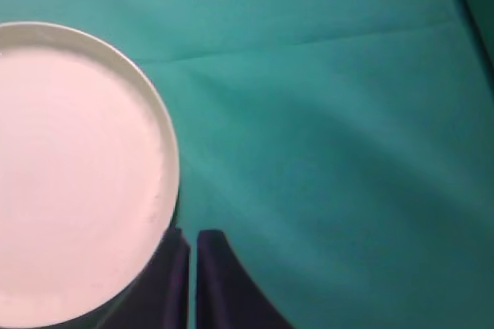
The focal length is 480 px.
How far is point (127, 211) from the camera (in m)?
0.31
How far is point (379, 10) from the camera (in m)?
0.34
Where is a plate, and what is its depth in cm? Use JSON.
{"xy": [27, 173], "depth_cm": 31.6}
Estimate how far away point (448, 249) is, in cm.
31.1
